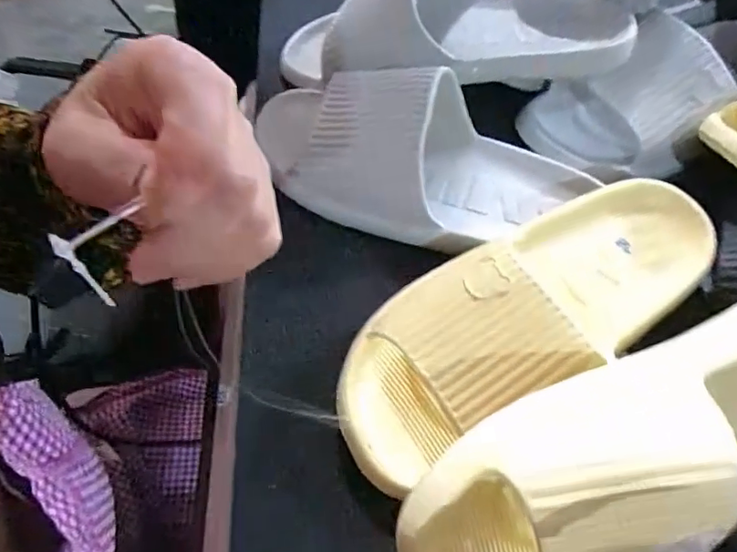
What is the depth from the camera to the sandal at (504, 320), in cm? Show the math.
Opposite edges: (341, 434), (697, 201)
True span across the line of sight ≈ 24.6 cm
Apparent span = √((697 - 341)² + (434 - 201)²) = 425 px
Focal length ≈ 540 px
Distance from the camera = focal length × true span / apparent span = 540 × 24.6 / 425 = 31.3 cm
